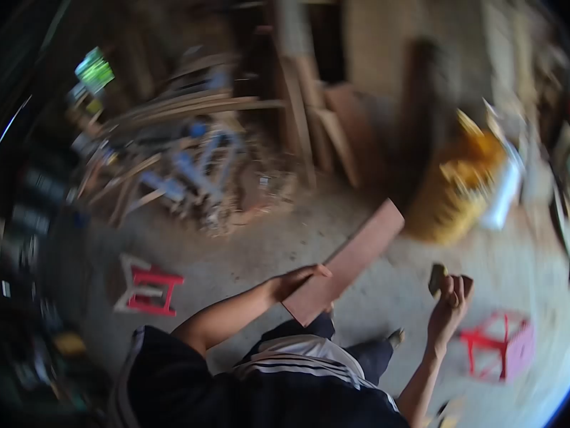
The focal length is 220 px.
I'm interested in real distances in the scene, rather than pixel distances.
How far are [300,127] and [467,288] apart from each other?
1272 millimetres

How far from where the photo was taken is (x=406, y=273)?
3.683 ft

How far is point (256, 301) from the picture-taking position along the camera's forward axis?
0.410 meters

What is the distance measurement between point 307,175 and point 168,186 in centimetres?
90.0

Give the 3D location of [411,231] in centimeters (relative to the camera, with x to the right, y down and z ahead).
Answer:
(74.1, 10.2, 113.1)

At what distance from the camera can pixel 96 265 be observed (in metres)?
1.802

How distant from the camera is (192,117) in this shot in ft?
4.175

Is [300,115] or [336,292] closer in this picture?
[336,292]

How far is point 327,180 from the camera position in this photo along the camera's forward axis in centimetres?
143.6

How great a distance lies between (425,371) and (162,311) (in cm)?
171.1

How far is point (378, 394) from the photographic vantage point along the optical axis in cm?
17.5

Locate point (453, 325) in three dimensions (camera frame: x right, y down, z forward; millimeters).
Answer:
(294, 191, 257)

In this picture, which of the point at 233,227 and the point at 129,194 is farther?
the point at 233,227

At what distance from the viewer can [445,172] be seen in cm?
72.4

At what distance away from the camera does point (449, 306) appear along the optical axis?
0.269 m

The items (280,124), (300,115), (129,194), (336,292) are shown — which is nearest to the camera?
(336,292)

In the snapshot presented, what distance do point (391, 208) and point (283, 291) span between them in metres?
0.334

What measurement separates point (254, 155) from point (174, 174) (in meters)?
0.685

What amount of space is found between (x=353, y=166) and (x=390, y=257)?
2.014 feet

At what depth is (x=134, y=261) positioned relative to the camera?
126.5cm

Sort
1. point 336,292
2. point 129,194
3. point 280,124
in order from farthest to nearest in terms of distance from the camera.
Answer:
point 280,124
point 129,194
point 336,292

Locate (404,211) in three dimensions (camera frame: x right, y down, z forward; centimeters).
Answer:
(70.9, -1.8, 116.0)
